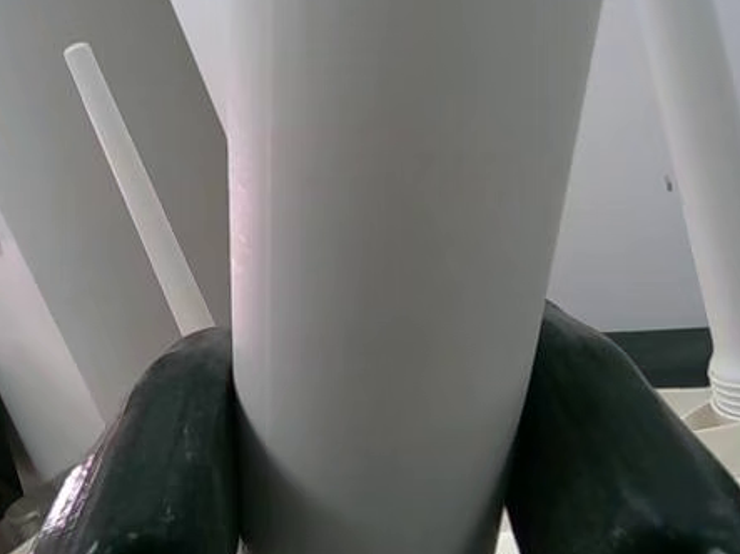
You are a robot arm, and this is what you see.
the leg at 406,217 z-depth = 5.9 cm
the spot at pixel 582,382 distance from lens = 7.0 cm
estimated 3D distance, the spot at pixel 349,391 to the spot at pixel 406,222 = 1.7 cm
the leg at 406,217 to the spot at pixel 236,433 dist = 3.1 cm
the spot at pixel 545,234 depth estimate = 6.5 cm
